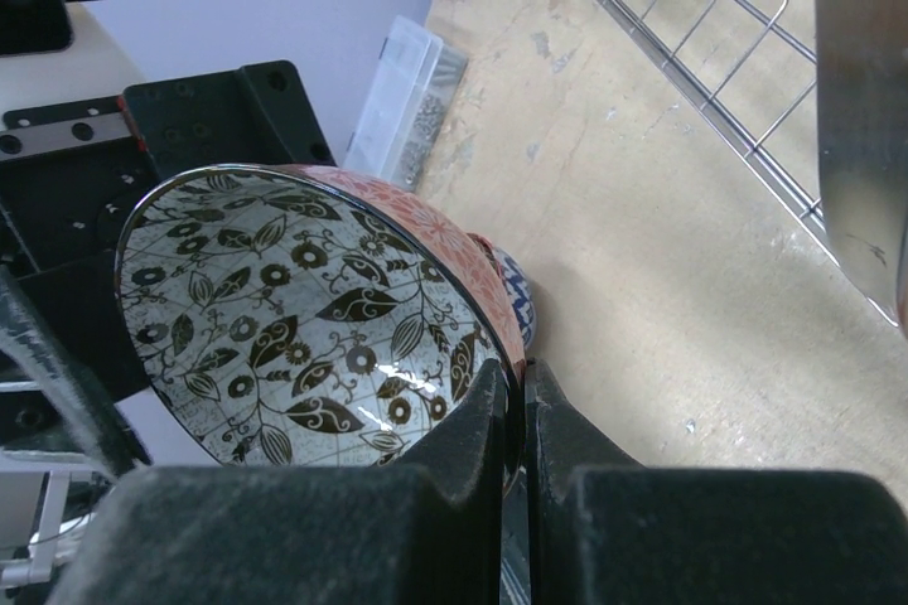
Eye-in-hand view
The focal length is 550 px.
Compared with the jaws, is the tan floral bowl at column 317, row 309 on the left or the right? left
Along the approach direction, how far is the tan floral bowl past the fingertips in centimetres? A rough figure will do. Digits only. 3
